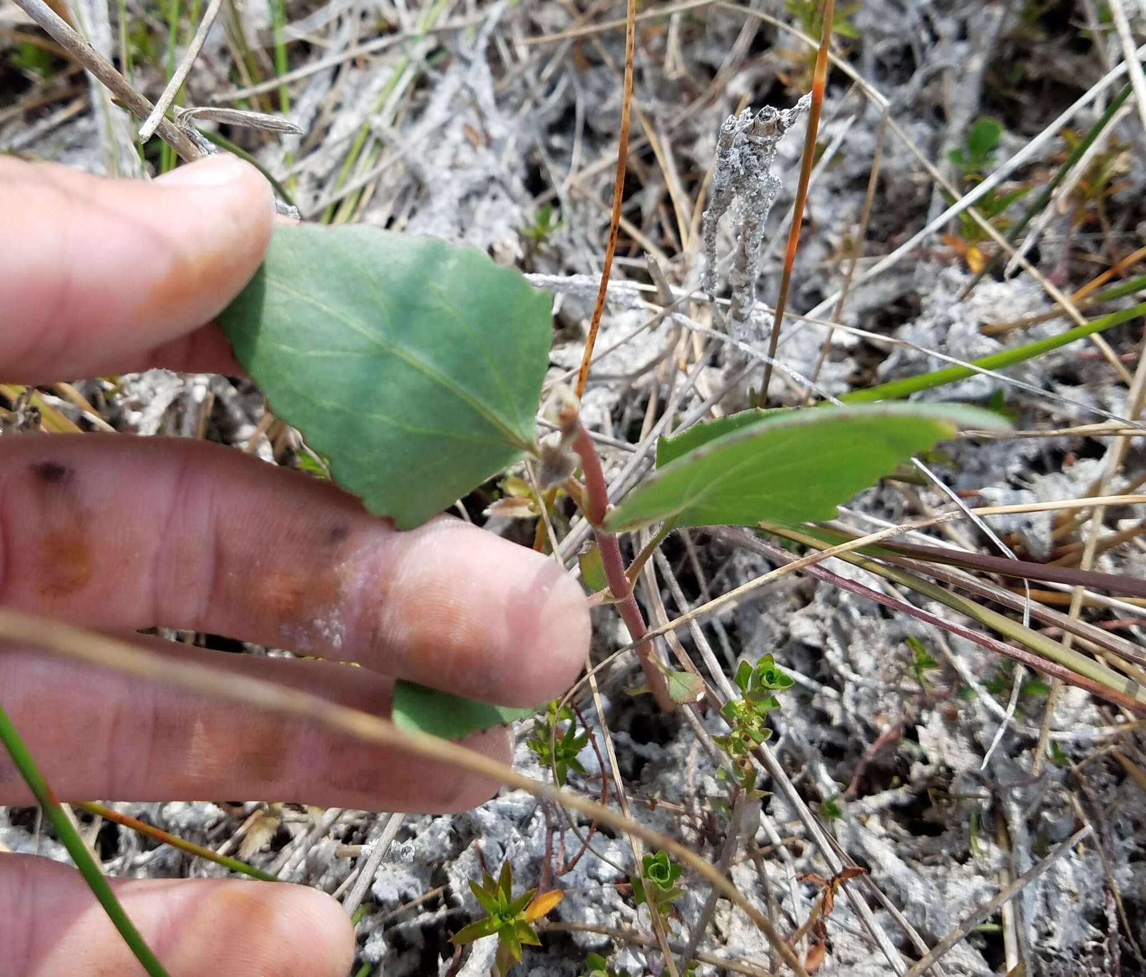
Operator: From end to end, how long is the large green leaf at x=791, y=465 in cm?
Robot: 3.7 centimeters
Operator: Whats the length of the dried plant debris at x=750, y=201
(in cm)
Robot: 2.8 centimeters
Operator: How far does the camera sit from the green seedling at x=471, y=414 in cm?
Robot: 11.1 centimeters
